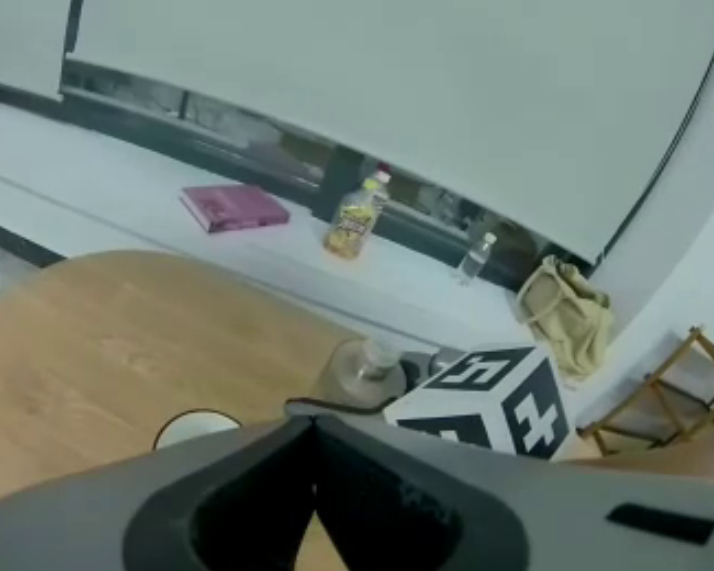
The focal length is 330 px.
In the comparison between pixel <227, 420> and pixel <563, 238>, the closer to the camera is pixel <227, 420>.
Of pixel <480, 222> and pixel <315, 299>, the camera is closer to pixel <315, 299>.
Between pixel <352, 198> and pixel <330, 200>, the lens is nearest to pixel <352, 198>.
Looking through the camera, pixel <31, 75> is about 56 cm away.
